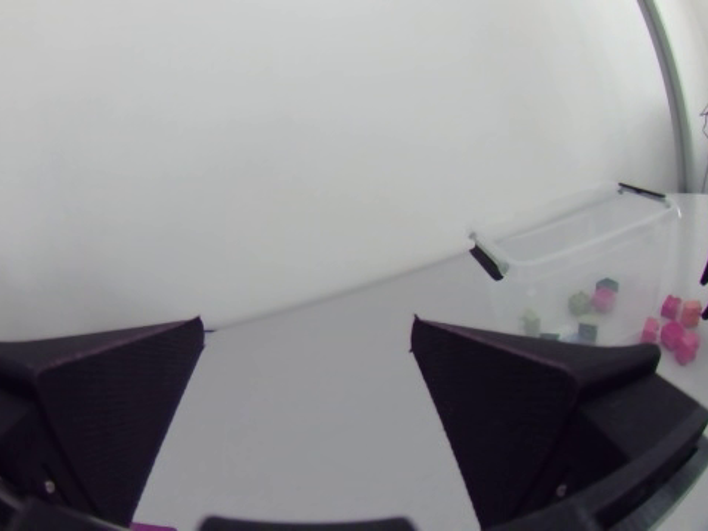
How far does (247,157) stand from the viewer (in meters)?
0.671

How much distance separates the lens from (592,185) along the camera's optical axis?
81.0cm

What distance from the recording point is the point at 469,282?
2.188 feet

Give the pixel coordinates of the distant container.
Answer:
[570,242]

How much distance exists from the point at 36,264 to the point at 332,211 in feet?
2.957

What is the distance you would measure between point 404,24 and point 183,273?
2.615 ft

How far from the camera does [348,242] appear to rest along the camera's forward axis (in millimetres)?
763

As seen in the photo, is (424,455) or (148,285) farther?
(148,285)

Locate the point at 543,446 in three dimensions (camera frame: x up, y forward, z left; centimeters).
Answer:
(-3.5, 5.0, -3.8)

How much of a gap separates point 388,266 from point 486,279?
0.782ft

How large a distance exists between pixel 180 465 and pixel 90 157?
0.730 metres

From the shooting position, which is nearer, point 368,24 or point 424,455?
point 424,455

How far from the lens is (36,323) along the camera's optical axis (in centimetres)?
71.5

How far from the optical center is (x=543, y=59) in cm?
67.6

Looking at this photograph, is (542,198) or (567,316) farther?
(542,198)

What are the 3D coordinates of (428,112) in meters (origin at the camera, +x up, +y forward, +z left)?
(0.340, 0.692, -0.178)

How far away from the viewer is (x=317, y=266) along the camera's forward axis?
0.772 meters

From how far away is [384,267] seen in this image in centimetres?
79.4
